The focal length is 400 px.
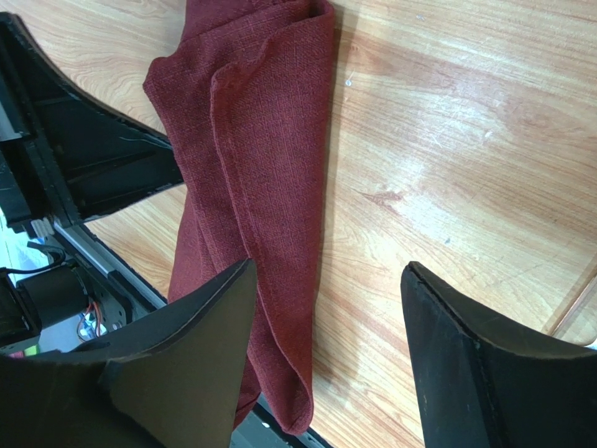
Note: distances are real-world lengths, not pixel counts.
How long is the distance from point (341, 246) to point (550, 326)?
112mm

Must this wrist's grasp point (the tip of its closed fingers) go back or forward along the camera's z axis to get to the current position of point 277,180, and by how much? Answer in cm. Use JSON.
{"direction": "forward", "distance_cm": 7.0}

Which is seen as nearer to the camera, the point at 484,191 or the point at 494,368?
the point at 494,368

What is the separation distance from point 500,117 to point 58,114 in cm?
20.2

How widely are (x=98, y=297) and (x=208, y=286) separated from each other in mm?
431

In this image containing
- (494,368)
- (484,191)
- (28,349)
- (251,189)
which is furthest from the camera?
(28,349)

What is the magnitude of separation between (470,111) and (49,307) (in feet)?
1.588

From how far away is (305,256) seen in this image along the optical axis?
234 millimetres

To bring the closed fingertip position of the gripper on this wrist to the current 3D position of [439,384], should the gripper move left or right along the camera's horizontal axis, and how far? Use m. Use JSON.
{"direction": "right", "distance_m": 0.024}

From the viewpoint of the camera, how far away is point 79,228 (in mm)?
503

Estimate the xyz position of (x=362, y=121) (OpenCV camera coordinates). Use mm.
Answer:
(32, -51, 197)

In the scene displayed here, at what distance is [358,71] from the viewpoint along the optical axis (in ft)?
0.624

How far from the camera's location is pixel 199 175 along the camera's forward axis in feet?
0.788

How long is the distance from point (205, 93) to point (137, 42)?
0.392 feet

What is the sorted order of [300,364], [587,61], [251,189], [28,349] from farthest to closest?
[28,349]
[300,364]
[251,189]
[587,61]

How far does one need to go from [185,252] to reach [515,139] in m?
0.254

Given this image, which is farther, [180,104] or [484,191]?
[180,104]

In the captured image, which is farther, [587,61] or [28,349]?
[28,349]

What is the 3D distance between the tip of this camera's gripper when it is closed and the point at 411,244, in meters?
0.070

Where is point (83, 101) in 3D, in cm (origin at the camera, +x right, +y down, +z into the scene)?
(-10.5, -6.0, 20.4)

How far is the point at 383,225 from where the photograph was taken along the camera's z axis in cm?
20.8

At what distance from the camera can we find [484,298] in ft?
0.598

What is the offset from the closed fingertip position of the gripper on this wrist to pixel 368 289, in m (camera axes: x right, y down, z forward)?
(0.030, 0.021, 0.079)

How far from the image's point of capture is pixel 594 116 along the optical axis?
0.134 metres

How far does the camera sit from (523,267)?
166mm

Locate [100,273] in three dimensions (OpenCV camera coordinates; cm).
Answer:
(-22.9, 5.7, 48.2)

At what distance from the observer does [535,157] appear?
151 mm
